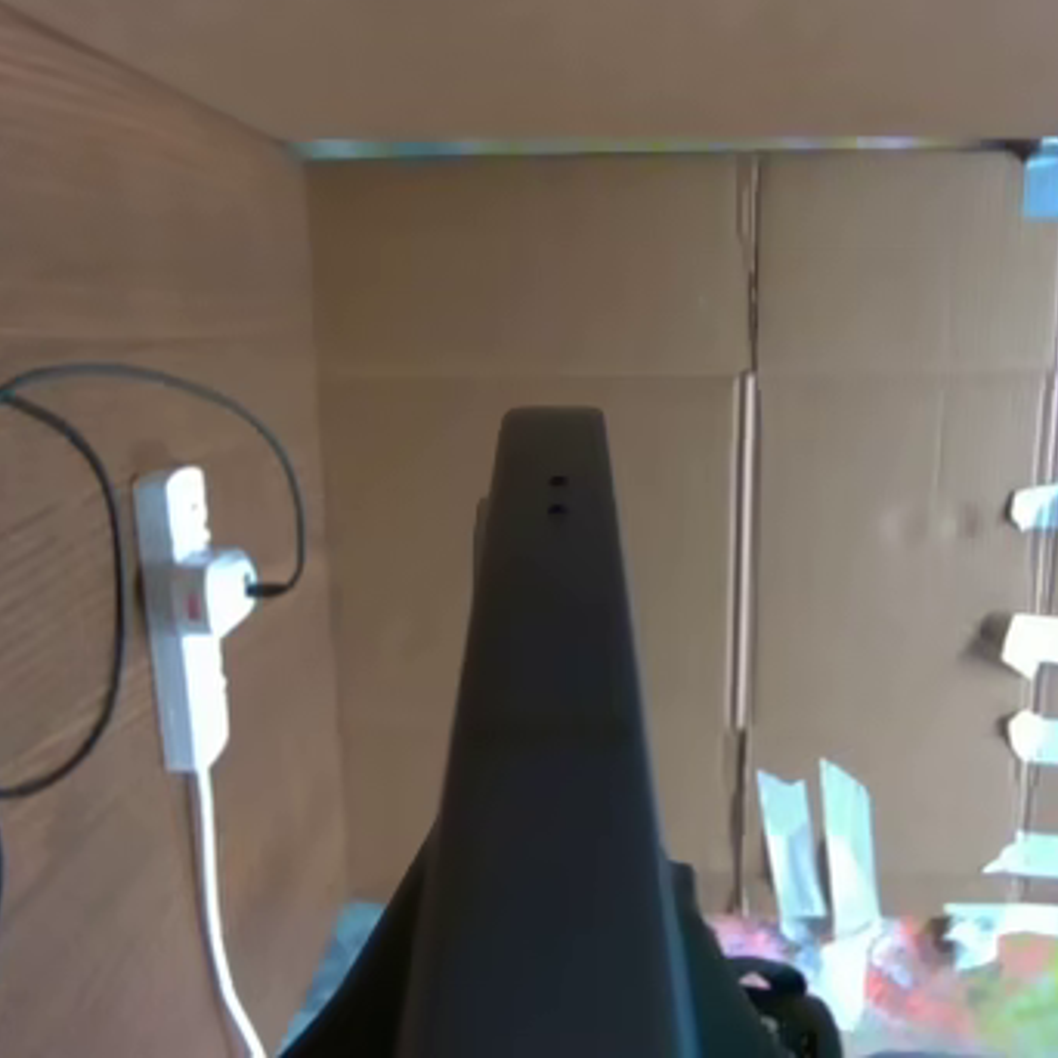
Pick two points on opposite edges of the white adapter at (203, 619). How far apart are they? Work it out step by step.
Real span ≈ 20.8 cm
Edge pixels: (186, 467), (219, 756)
Span in pixels = √((219 − 186)² + (756 − 467)²) = 291 px
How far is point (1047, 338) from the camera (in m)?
0.977
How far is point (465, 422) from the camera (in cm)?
103.1
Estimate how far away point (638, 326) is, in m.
1.000
